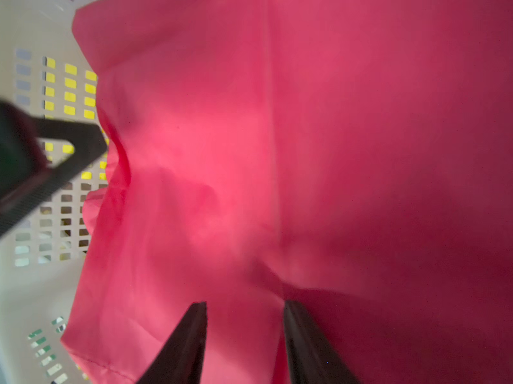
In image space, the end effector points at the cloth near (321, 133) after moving up.
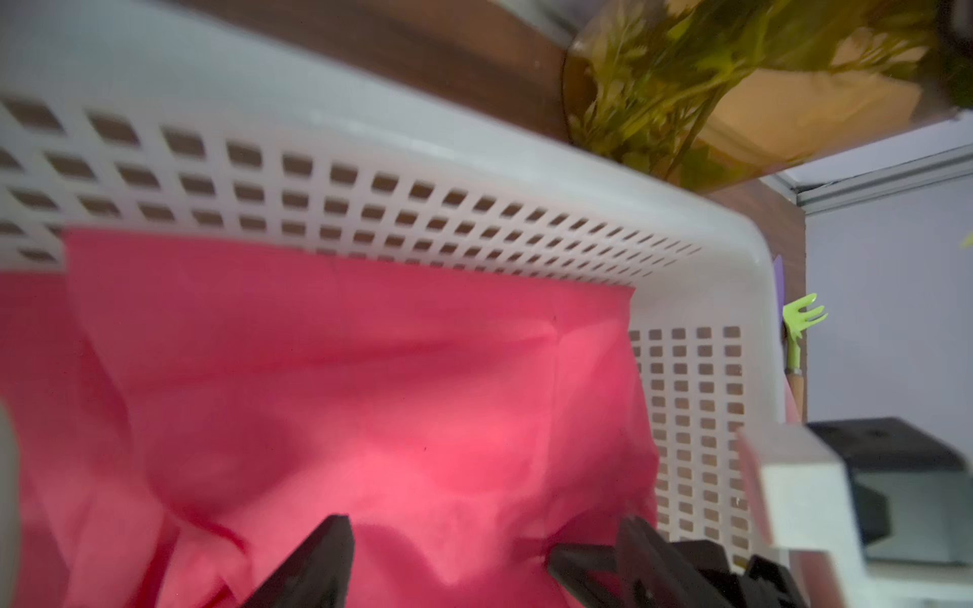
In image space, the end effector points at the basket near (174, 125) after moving up.
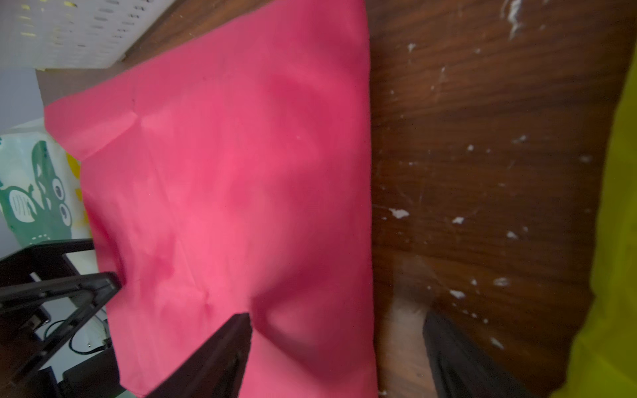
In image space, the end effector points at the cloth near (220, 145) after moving up.
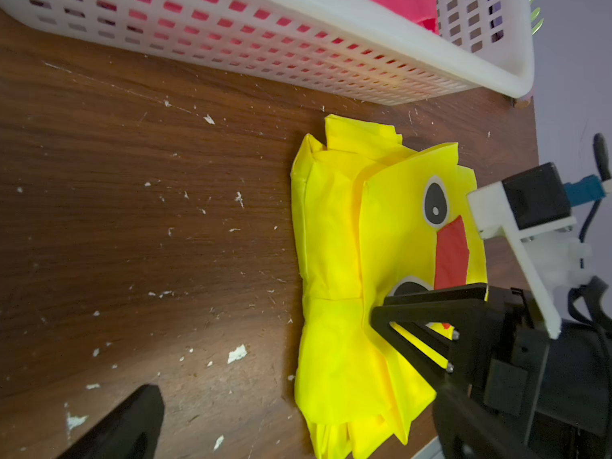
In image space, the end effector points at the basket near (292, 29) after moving up.
